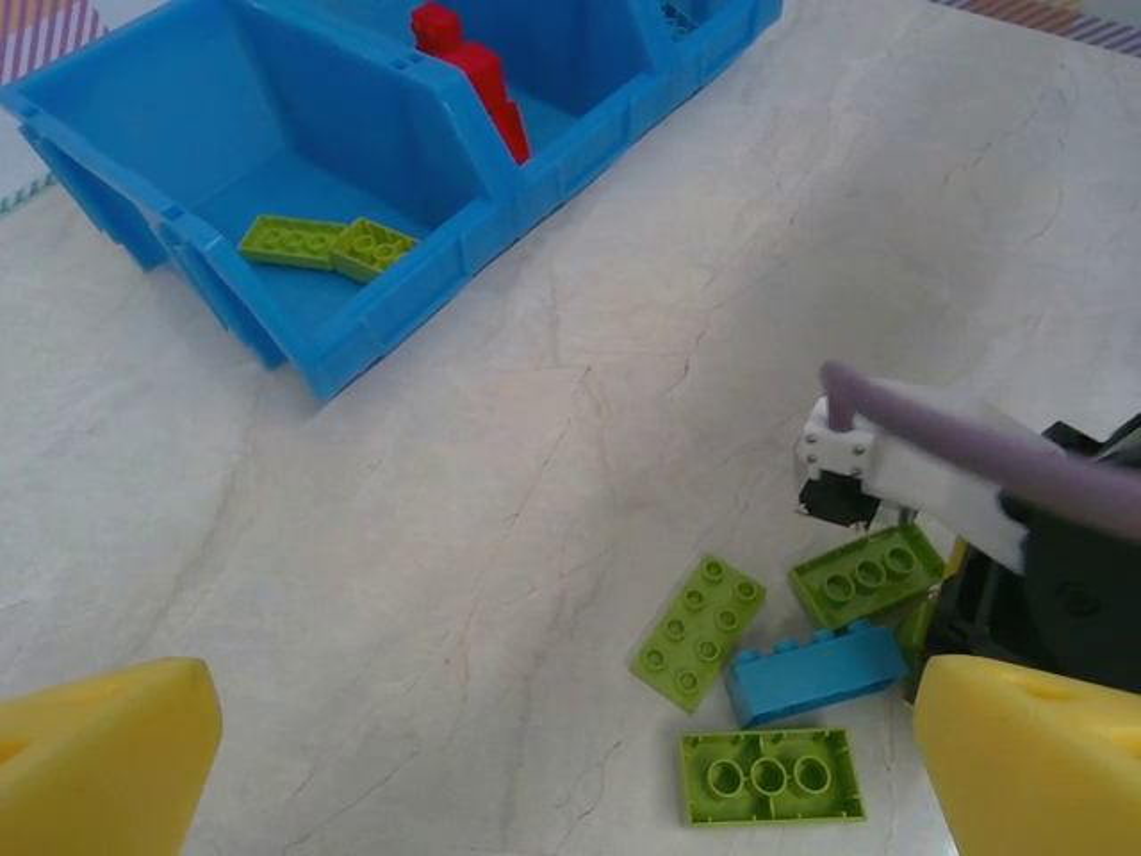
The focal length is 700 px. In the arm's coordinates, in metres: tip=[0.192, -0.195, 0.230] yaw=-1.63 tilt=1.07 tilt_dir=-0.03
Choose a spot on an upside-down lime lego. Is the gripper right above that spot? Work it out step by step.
Upside-down lime lego: pixel (772, 776)
Going straight down, the gripper lands at: (595, 840)
Error right in the image ≈ 0.068 m
Error up in the image ≈ 0.019 m
Image right, in the arm's axes = (cos(yaw), sin(yaw)) = (cos(-1.63), sin(-1.63)) = (-0.059, -0.998)
Image up, in the arm's axes = (-sin(yaw), cos(yaw)) = (0.998, -0.059)
Move = error right × image right + error up × image up = 0.068 × (-0.059, -0.998) + 0.019 × (0.998, -0.059) = (0.015, -0.069) m
New position = tip + move = (0.192, -0.195) + (0.015, -0.069) = (0.207, -0.264) m
Distance to move = √(0.015² + (-0.069)²) = 0.071 m
Lined up (within 0.02 m)? 0.071 ≥ 0.02, so no
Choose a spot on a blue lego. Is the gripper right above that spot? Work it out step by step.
Blue lego: pixel (817, 673)
Going straight down, the gripper lands at: (595, 840)
Error right in the image ≈ 0.087 m
Error up in the image ≈ 0.052 m
Image right, in the arm's axes = (cos(yaw), sin(yaw)) = (cos(-1.63), sin(-1.63)) = (-0.059, -0.998)
Image up, in the arm's axes = (-sin(yaw), cos(yaw)) = (0.998, -0.059)
Move = error right × image right + error up × image up = 0.087 × (-0.059, -0.998) + 0.052 × (0.998, -0.059) = (0.047, -0.090) m
New position = tip + move = (0.192, -0.195) + (0.047, -0.090) = (0.239, -0.285) m
Distance to move = √(0.047² + (-0.090)²) = 0.102 m
Lined up (within 0.02 m)? 0.102 ≥ 0.02, so no
